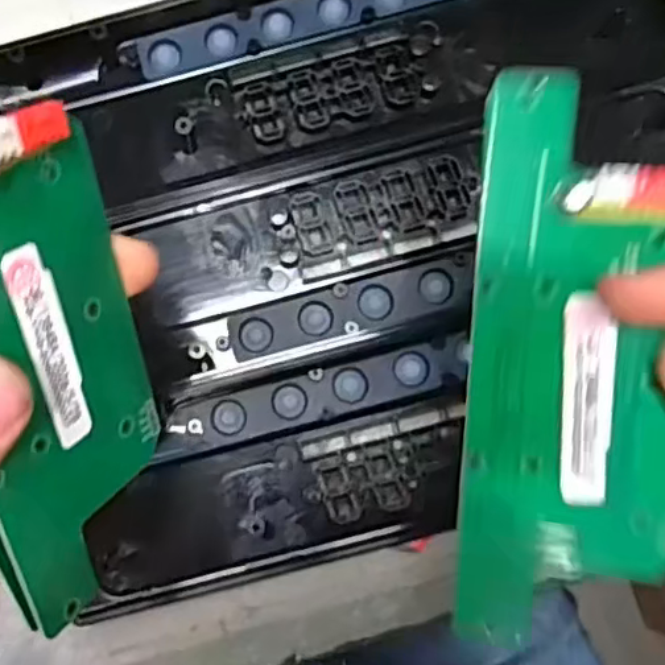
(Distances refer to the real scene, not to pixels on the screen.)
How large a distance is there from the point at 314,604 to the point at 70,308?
0.15 meters

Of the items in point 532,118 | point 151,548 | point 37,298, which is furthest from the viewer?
point 151,548

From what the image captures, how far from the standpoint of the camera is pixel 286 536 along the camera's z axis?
0.860ft

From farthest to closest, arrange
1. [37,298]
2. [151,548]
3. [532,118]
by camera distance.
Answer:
1. [151,548]
2. [532,118]
3. [37,298]

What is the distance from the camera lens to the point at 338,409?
0.880 feet

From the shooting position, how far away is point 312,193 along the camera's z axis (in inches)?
11.00

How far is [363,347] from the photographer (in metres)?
0.27

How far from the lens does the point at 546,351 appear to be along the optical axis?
194mm

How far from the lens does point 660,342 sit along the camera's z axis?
192 mm

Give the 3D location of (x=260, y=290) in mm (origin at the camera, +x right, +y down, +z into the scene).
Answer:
(-26, -15, 275)

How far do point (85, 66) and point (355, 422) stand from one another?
0.547ft

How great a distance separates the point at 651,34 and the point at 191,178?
0.568ft

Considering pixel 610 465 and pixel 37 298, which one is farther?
pixel 610 465

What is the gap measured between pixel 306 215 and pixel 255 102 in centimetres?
4.7

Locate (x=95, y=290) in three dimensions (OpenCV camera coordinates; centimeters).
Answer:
(-5.7, -1.0, 17.7)

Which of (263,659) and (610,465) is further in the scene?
(263,659)

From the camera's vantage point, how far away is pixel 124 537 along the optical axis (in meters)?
0.25

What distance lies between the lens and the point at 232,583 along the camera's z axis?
0.26m

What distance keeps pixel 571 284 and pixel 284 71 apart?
0.478 feet

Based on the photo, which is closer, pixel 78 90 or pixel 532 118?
pixel 532 118

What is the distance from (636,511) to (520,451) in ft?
0.10

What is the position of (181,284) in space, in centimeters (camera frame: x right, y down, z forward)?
(-5.5, -1.7, 27.2)

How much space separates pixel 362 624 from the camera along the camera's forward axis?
273 mm
